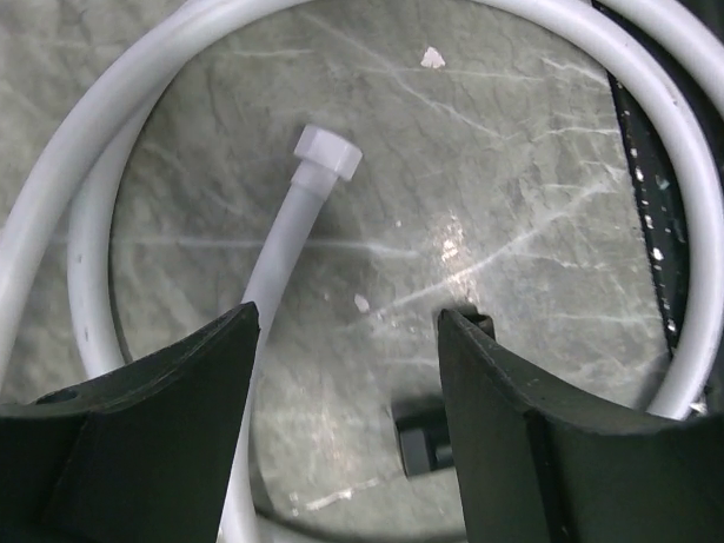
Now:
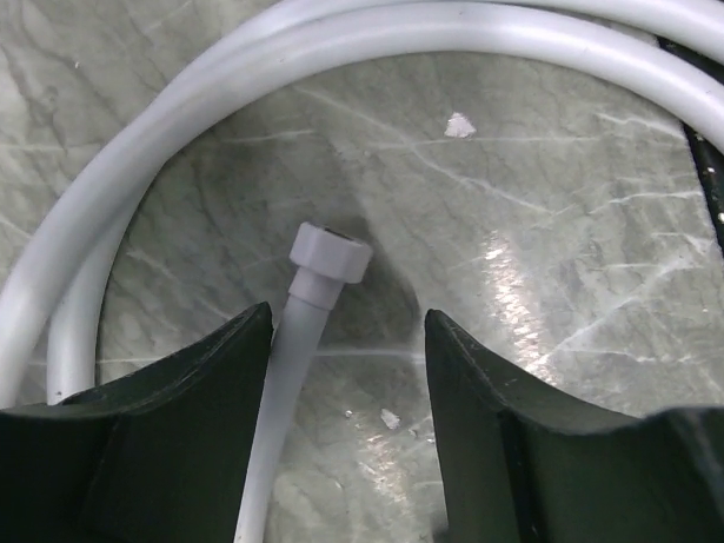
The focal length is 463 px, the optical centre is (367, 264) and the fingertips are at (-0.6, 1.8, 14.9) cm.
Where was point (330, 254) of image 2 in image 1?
[331, 151]
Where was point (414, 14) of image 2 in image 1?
out of view
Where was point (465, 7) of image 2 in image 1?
out of view
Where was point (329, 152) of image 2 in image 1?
[323, 71]
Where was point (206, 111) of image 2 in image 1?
[220, 23]
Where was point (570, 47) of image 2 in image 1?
out of view
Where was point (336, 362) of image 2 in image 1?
[319, 251]
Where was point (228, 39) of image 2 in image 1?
out of view
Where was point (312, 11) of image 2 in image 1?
out of view
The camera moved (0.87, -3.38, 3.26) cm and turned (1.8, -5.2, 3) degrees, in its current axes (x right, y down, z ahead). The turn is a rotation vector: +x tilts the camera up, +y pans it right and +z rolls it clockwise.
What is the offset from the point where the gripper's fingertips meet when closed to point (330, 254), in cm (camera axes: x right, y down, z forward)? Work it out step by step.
Match in image 1: (331, 151)
Lens distortion: small
Corrected for the turn = (331, 151) rotated by (-1.8, 5.2, -3) degrees = (368, 168)
Parallax in y = 168 - 254 = -86 px
Pixels from centre = 168 - 264 = -96 px
Depth = (focal length · move down - pixels from centre · move ahead) / parallax = (463 · (-3.38) - (-96) · 3.26) / (-86) = (-1564.94 - (-312.96)) / (-86) = -1251.98 / (-86) = 14.6 cm
Right of the camera = (x - centre x) · depth / focal length = (330 - 367) · 14.6 / 463 = -1.2 cm
Down from the camera = (y - centre y) · depth / focal length = (254 - 264) · 14.6 / 463 = -0.3 cm
From the fingertips = (right, down, depth) - fingertips = (-1.2, -0.3, 14.6) - (-0.6, 1.8, 14.9) = (-0.6, -2.1, -0.3) cm
Would closing now pinch that exact spot? maybe
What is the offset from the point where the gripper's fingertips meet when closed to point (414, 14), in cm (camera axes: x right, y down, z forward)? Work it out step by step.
Match in image 1: out of view, so can't triangulate
Depth by eye ≈ 13.8 cm
Right of the camera = (x - centre x) · depth / focal length = (414 - 367) · 13.8 / 463 = 1.4 cm
Down from the camera = (y - centre y) · depth / focal length = (14 - 264) · 13.8 / 463 = -7.5 cm
From the fingertips = (right, down, depth) - fingertips = (1.4, -7.5, 13.8) - (-0.6, 1.8, 14.9) = (2.0, -9.3, -1.1) cm
Would closing now pinch that exact spot? no
